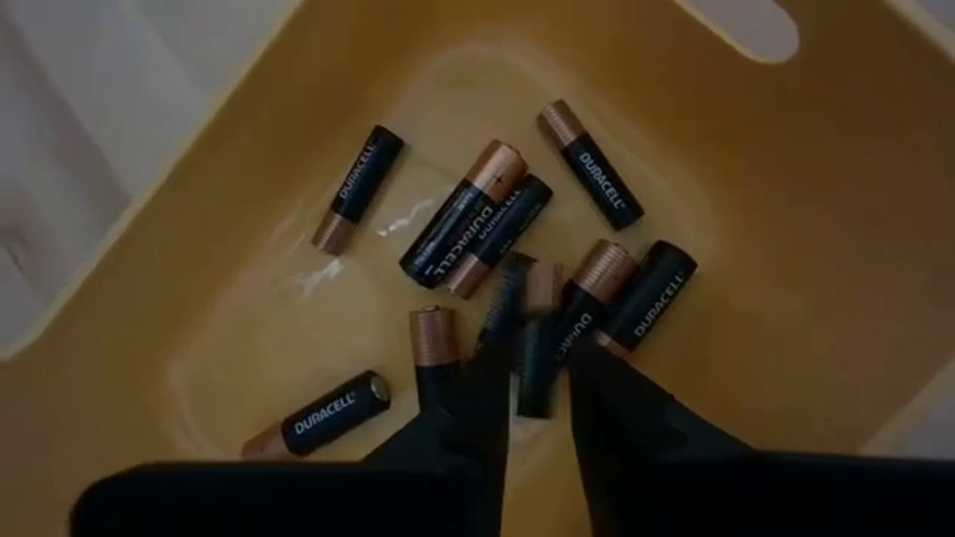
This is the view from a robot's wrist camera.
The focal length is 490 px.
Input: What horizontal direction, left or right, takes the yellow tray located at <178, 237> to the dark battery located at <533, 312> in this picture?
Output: Right.
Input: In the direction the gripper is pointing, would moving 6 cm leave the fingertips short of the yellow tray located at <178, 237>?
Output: No.
